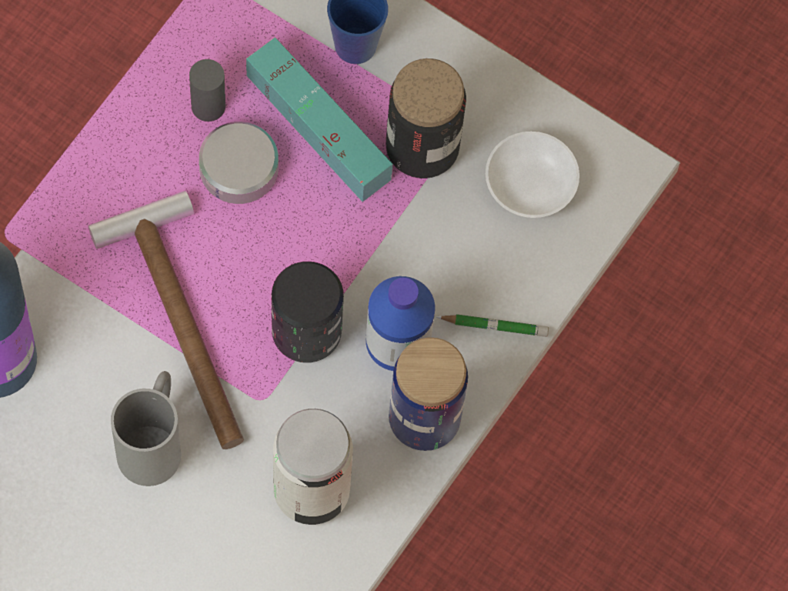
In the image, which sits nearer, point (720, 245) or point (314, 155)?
point (314, 155)

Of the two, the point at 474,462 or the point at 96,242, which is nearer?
the point at 96,242

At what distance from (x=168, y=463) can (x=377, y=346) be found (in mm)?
249

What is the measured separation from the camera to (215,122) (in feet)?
10.39

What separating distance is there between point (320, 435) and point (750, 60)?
1.46m

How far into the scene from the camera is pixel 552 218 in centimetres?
314.2

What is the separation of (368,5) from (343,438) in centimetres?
53.9

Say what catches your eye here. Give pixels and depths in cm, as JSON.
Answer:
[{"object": "cup", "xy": [356, 28], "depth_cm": 321.1}, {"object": "marker", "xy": [496, 325], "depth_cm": 308.3}]

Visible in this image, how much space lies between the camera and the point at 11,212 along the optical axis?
400.5 cm

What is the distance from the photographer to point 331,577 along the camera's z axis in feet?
9.80

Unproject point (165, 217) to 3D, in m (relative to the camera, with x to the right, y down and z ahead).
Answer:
(-0.242, -0.083, 3.102)

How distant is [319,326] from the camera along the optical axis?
9.754ft

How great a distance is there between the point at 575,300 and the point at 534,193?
12.9 cm

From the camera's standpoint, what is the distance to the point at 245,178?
10.194 ft

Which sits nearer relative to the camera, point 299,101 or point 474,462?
point 299,101

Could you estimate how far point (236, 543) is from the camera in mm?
2997

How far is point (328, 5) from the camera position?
3.13 meters

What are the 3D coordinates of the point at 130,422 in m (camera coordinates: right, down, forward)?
(-0.271, 0.131, 3.005)
